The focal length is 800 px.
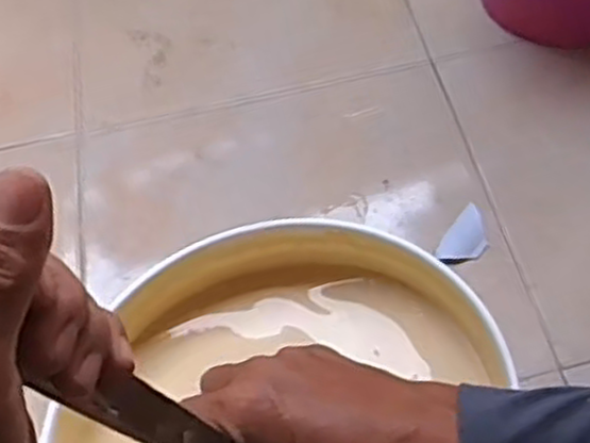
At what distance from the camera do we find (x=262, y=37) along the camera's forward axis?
3.974ft

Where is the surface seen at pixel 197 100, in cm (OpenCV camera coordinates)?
(-13.3, -17.2, 116.7)

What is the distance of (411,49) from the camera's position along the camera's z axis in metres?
1.15

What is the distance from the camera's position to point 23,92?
1.20m

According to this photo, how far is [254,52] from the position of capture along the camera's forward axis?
120.1 cm

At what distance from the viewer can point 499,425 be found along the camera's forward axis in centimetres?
37.6

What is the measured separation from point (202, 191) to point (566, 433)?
2.434 feet

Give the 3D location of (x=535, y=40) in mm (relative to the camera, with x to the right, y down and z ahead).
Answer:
(338, -253, 1085)

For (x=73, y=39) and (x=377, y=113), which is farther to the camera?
(x=73, y=39)

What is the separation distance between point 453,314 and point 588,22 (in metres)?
0.66

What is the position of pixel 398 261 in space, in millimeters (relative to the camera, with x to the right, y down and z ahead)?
(76, 29, 575)

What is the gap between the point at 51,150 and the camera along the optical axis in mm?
1137

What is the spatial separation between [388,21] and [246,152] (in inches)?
12.39

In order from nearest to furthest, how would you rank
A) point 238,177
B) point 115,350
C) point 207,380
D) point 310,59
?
point 115,350 → point 207,380 → point 238,177 → point 310,59

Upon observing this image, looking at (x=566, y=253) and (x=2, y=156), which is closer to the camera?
(x=566, y=253)

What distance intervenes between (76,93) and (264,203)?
0.35 metres

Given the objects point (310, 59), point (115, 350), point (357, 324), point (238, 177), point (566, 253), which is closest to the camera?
point (115, 350)

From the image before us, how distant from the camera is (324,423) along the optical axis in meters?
0.39

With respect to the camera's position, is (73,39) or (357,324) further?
(73,39)

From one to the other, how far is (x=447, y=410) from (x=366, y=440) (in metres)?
0.04

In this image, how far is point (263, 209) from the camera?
1045 millimetres

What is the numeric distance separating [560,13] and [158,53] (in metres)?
0.58

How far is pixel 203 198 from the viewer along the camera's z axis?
41.70 inches
